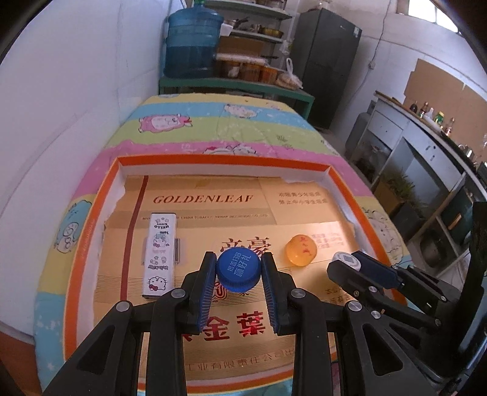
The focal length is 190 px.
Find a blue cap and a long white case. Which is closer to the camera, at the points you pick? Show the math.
Blue cap: pixel (238, 269), depth ≈ 11.6 cm
Long white case: pixel (159, 254), depth ≈ 14.2 cm
Compare the depths: 11.6 < 14.2
Answer: blue cap
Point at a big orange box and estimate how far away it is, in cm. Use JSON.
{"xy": [101, 195], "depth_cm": 15.5}
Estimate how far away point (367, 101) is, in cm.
145.6
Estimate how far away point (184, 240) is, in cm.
16.7
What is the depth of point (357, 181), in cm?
31.7
